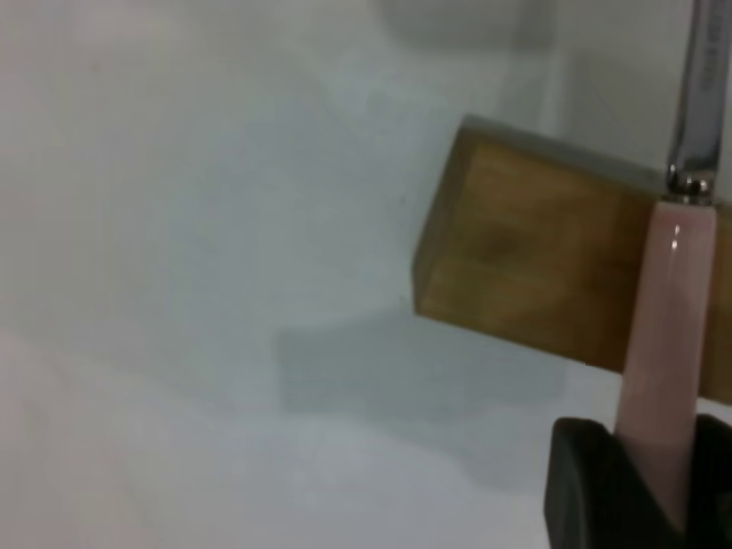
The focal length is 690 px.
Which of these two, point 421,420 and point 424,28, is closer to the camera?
point 424,28

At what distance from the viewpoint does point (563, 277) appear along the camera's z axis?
0.395 feet

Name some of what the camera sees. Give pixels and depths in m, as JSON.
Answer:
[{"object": "pink spoon", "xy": [663, 331], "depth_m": 0.109}]

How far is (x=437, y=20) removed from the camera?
13.6cm

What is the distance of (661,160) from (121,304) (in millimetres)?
119

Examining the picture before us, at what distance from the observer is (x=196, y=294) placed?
15.6cm

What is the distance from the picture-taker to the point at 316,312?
6.13 inches

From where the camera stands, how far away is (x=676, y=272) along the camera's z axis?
11.0cm

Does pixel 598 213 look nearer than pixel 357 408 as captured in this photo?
Yes

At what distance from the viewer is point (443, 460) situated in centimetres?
16.6

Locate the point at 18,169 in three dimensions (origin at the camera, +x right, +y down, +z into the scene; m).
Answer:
(-0.072, -0.023, 0.149)

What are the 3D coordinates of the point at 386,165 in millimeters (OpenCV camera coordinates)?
(5, -24, 145)

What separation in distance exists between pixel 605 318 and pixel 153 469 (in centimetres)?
11.2

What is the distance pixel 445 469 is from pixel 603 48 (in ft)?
0.324

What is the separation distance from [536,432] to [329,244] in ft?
0.214

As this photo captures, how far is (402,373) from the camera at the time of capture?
15.9cm

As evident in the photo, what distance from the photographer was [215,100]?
14.3cm

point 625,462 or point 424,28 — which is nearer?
point 625,462
